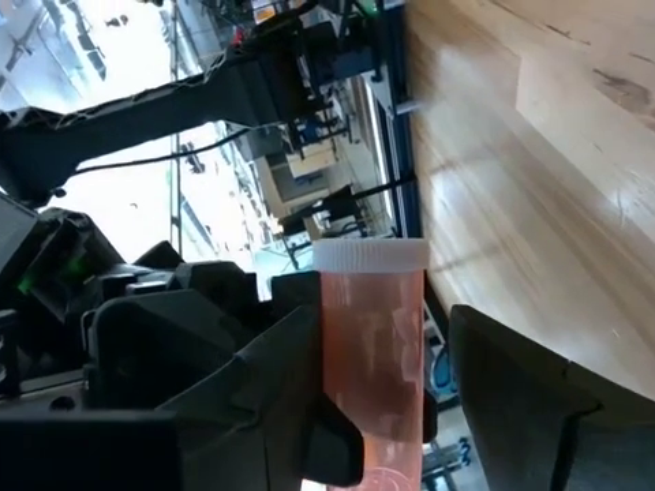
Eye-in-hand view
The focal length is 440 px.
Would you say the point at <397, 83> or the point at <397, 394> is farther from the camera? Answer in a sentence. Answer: Comparing the point at <397, 394> and the point at <397, 83>, the more distant object is the point at <397, 83>.
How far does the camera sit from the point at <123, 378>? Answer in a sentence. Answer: The point at <123, 378> lies at roughly 13.5 cm from the camera.
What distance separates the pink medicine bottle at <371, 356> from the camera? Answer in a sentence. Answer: In camera coordinates, the pink medicine bottle at <371, 356> has a depth of 9.8 cm.
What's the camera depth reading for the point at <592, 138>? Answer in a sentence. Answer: Looking through the camera, the point at <592, 138> is about 20.2 cm away.
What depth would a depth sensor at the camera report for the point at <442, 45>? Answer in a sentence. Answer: Measured from the camera, the point at <442, 45> is 34.3 cm away.
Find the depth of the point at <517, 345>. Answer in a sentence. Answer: The point at <517, 345> lies at roughly 7.9 cm from the camera.
